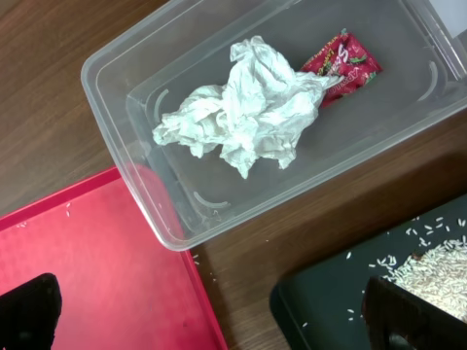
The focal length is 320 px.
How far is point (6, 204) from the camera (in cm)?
40.3
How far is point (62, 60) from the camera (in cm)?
39.2
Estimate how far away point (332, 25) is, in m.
0.326
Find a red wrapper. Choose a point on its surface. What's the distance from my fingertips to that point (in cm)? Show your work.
Where the fingertips would meet: at (210, 289), depth ≈ 9.5 cm
Red wrapper: at (342, 63), depth ≈ 30.7 cm
Forward = object depth - fingertip depth = 30.7 - 9.5 = 21.2 cm
Right of the fingertips ≈ 12.9 cm
Down from the fingertips ≈ -14.3 cm
Distance = √(forward² + right² + down²) = √(21.2² + 12.9² + (-14.3)²) = 28.6 cm
